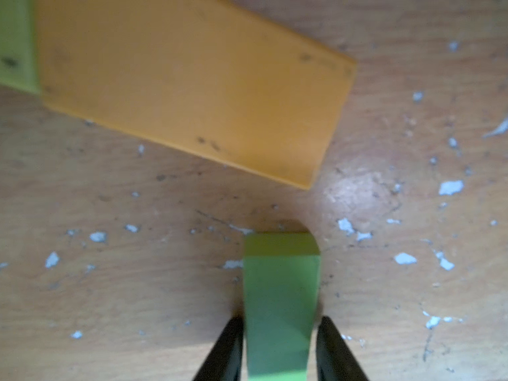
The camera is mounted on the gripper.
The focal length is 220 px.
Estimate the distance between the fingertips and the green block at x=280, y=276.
approx 3.7 cm

